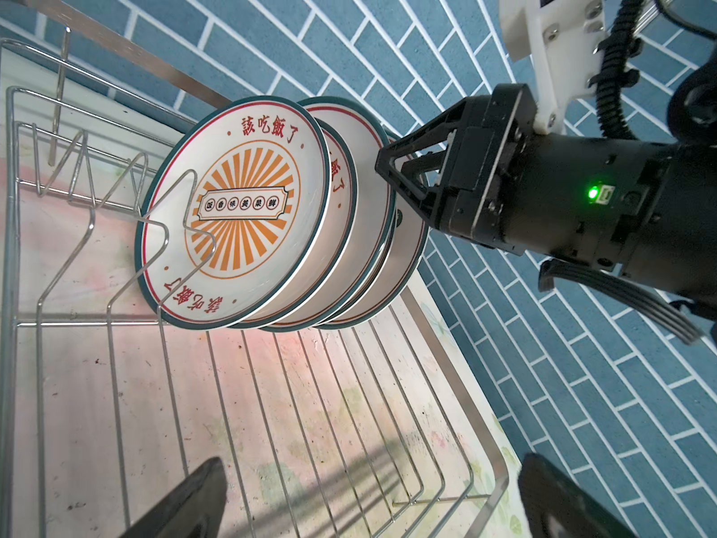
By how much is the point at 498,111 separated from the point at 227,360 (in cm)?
26.6

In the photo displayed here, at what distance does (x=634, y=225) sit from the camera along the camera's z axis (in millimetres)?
122

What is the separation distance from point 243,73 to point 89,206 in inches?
10.22

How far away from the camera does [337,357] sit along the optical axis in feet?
1.195

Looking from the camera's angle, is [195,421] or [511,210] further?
[195,421]

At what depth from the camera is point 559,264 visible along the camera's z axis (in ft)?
0.493

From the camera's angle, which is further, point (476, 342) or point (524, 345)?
point (476, 342)

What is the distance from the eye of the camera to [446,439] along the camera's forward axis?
408 millimetres

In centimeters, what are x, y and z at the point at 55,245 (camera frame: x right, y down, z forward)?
(-22.8, -1.6, 24.1)

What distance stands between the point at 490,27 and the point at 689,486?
74.7 cm

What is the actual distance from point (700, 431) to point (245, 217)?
2.316ft

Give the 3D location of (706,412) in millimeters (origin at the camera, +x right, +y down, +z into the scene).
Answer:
(544, 207, 427)

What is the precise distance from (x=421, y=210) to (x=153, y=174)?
1.023 feet

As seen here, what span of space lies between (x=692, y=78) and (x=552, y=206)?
57 mm

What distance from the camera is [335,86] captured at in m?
0.487

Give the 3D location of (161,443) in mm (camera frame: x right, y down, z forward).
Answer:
(-133, 111, 203)

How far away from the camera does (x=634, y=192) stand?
0.123 meters

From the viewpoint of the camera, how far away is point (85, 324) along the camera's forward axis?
0.219m

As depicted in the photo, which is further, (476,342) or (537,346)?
(476,342)

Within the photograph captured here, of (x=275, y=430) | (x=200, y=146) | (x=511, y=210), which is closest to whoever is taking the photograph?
(x=511, y=210)

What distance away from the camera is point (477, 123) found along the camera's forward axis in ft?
0.513

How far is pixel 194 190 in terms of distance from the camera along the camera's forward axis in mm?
274

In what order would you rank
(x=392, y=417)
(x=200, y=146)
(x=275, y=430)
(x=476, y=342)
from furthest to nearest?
(x=476, y=342) > (x=392, y=417) > (x=200, y=146) > (x=275, y=430)
